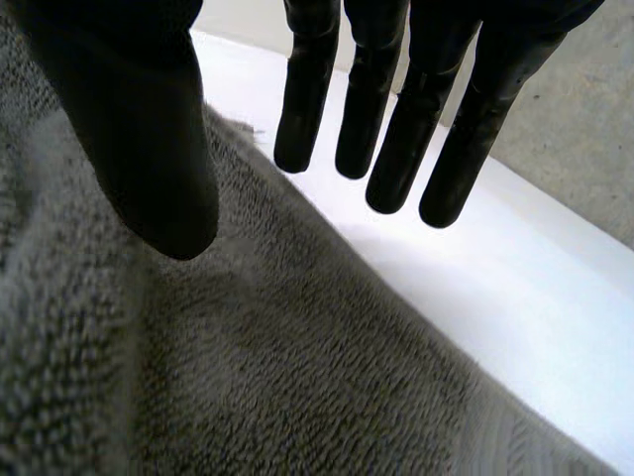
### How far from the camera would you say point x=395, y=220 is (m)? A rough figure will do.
0.28 m

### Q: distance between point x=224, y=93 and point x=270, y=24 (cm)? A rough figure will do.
33 cm

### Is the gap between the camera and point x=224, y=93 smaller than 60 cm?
Yes

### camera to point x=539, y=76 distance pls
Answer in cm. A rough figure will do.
53 cm

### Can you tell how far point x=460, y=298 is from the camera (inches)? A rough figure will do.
9 in

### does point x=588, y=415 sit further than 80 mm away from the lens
Yes

